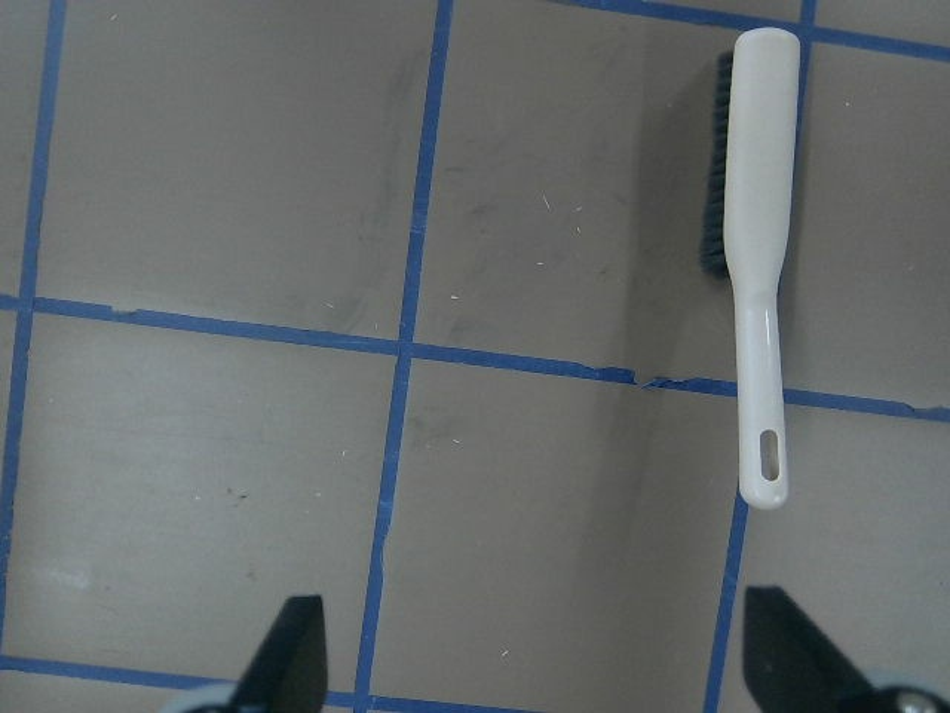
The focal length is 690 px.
* **the brush @ <757, 89> depth estimate:** 39.7 centimetres
* **sideways offset of the brush @ <757, 89> from fingertips:** 14.7 centimetres to the right
* **EE vertical move in image to aim at the brush @ <757, 89>:** up
